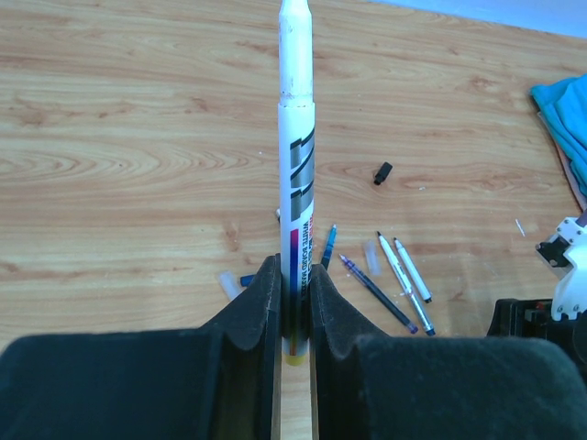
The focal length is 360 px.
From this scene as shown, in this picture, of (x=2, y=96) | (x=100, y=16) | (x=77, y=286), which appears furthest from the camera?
(x=100, y=16)

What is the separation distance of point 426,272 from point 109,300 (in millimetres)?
357

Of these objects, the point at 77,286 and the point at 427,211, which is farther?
the point at 427,211

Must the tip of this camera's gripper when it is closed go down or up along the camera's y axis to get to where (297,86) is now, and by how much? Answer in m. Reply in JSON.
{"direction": "up", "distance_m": 0.052}

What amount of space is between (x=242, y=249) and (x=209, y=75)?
242 mm

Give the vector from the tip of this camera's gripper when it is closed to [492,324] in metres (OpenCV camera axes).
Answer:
(0.183, 0.077, 0.185)

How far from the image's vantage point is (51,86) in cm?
41.3

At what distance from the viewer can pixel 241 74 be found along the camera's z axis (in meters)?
0.484

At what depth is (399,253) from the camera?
1.438 ft

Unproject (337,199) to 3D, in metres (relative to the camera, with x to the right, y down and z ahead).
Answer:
(0.047, -0.030, 0.449)

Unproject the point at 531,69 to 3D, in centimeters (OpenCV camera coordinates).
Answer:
(42.3, -28.1, 64.4)

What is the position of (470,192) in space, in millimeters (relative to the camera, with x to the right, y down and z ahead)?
(243, -43, 505)

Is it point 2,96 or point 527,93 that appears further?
point 527,93

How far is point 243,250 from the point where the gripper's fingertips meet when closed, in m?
0.256

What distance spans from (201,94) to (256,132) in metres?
0.086

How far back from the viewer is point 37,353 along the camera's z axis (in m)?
0.034

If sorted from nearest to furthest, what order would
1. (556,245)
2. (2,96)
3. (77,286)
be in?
(556,245)
(77,286)
(2,96)

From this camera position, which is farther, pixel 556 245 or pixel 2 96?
pixel 2 96

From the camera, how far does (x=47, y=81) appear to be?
0.413 metres

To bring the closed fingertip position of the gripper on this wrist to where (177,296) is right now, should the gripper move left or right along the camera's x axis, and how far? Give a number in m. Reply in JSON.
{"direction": "left", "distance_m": 0.123}

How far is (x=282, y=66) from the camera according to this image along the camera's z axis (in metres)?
0.087

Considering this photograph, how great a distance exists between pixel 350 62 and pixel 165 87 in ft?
0.896

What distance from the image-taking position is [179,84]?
455 mm

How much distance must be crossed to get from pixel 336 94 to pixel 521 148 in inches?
12.25

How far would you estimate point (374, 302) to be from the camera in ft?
1.351

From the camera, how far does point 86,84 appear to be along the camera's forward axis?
42.3 centimetres

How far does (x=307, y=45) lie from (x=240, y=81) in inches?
16.92
